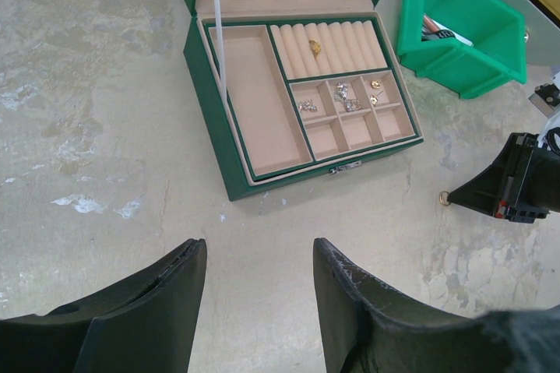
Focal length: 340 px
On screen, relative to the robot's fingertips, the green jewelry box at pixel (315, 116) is higher.
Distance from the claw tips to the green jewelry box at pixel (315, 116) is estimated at 23.9 cm.
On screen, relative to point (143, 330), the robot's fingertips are higher.
